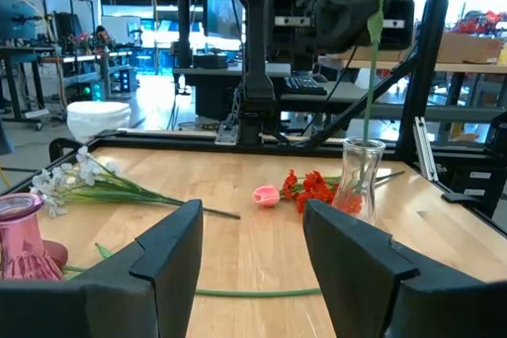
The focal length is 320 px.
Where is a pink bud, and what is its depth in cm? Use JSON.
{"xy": [265, 196], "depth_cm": 50.6}
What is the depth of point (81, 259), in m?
0.387
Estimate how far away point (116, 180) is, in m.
0.527
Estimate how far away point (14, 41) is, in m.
3.696
